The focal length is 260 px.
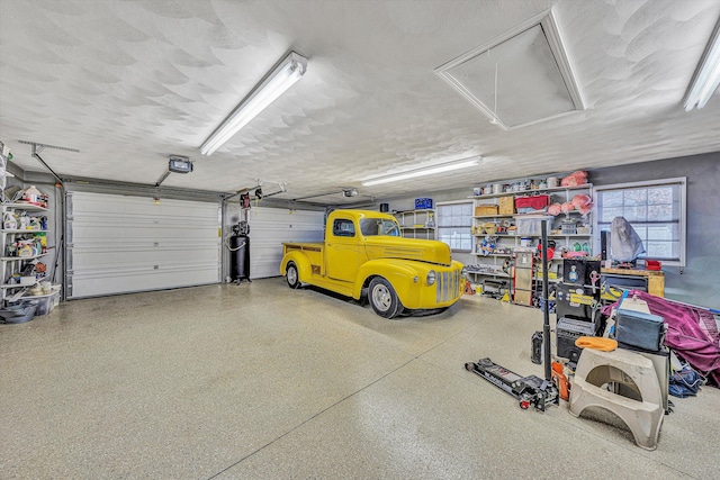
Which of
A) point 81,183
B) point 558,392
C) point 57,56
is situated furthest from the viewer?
point 81,183

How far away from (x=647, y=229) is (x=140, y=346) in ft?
24.6

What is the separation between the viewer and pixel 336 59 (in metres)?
1.74

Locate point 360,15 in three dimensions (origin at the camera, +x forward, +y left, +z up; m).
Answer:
(1.38, 0.00, 1.19)

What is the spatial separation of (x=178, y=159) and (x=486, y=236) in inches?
242

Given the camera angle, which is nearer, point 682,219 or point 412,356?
point 412,356

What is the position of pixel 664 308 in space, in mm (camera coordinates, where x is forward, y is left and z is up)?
(2689, -3120, -704)

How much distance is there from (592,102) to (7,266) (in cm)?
802

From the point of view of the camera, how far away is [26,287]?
14.3 ft

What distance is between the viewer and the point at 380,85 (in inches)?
81.4

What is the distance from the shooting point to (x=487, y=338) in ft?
11.1

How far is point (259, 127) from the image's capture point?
9.54 ft

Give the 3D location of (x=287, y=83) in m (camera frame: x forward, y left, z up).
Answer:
(1.85, 0.51, 1.11)

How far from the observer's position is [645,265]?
159 inches

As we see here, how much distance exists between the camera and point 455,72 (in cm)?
188

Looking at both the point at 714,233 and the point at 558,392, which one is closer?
the point at 558,392

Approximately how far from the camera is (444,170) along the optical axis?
4457mm

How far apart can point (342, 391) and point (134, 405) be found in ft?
5.22

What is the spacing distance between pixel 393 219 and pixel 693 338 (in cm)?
424

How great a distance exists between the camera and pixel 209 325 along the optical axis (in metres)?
3.82

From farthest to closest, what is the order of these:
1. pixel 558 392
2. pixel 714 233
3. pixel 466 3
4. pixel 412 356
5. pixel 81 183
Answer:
pixel 81 183, pixel 714 233, pixel 412 356, pixel 558 392, pixel 466 3

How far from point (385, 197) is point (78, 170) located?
6906 millimetres

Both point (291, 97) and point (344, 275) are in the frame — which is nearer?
point (291, 97)
